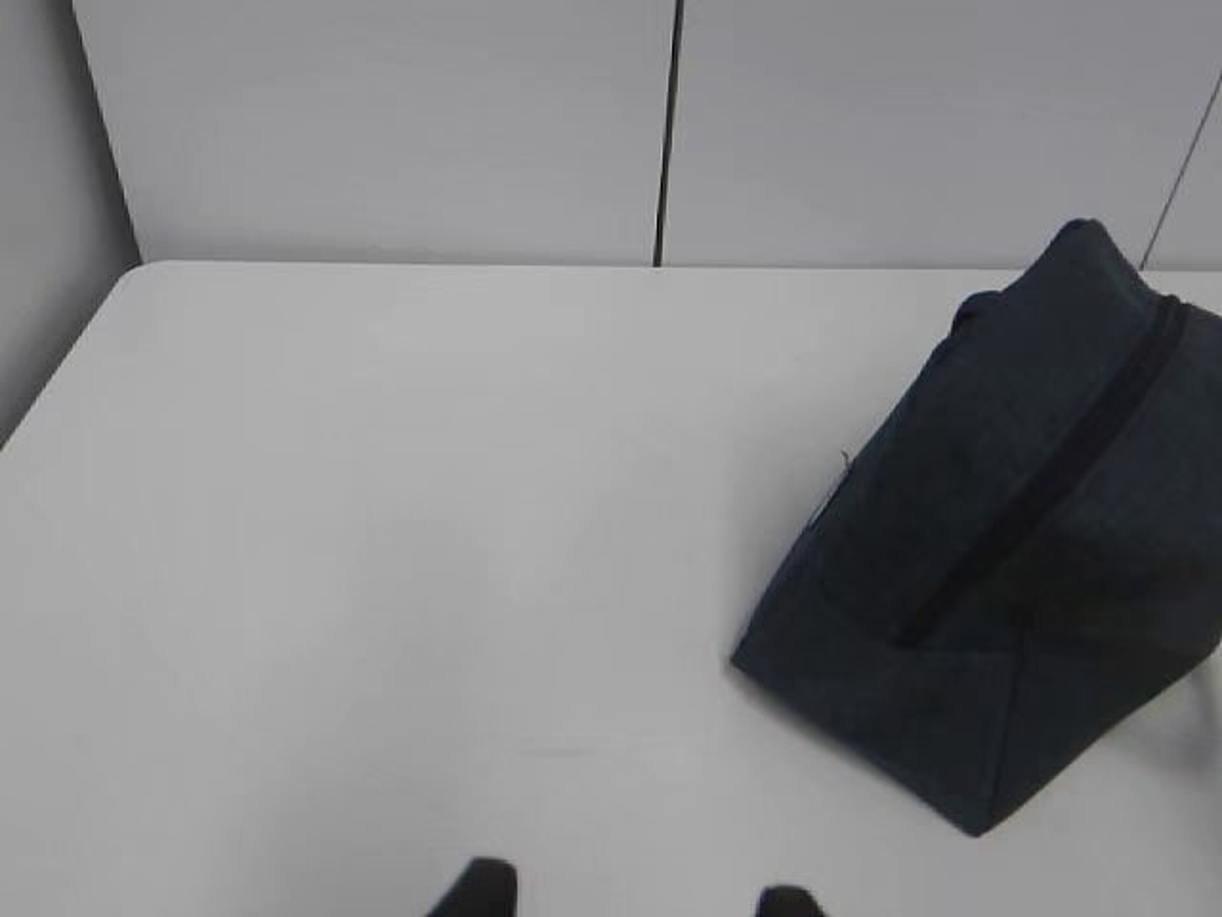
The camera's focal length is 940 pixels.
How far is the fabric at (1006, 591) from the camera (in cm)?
37.6
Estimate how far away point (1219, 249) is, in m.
0.81
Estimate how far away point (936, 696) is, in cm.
38.9
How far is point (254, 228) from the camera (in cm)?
75.4
